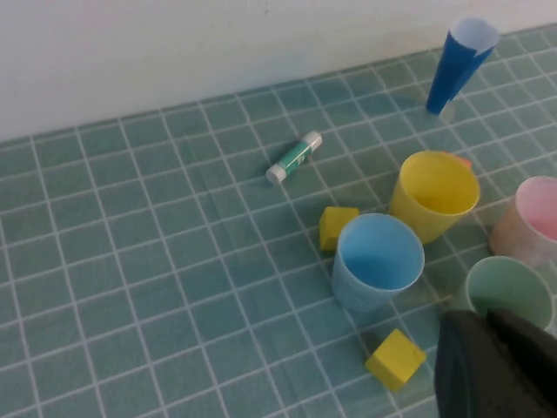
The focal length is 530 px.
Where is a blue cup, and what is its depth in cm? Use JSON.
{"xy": [379, 259], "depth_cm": 52.7}
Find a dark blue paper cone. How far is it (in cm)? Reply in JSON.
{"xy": [473, 38], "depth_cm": 60.2}
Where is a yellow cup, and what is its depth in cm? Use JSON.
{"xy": [436, 189], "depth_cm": 56.1}
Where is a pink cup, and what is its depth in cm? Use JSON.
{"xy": [523, 235], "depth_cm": 51.3}
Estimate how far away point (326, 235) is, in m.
0.53
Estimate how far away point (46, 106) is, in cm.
57.2
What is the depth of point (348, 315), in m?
0.52
